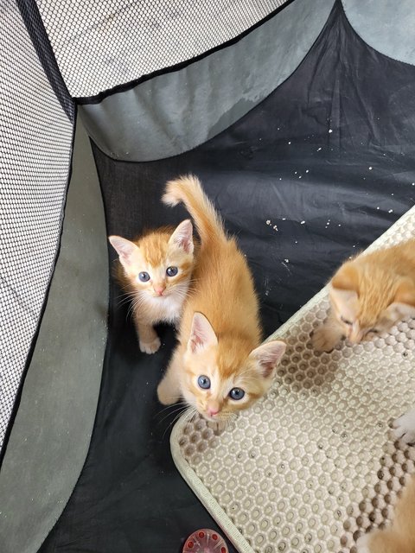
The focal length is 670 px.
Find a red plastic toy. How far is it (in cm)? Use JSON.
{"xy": [205, 543], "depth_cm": 66.0}
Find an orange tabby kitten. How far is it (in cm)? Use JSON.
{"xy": [218, 321], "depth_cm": 65.4}
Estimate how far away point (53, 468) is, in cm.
64.1
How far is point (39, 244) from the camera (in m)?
0.58
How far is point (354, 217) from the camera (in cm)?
81.4
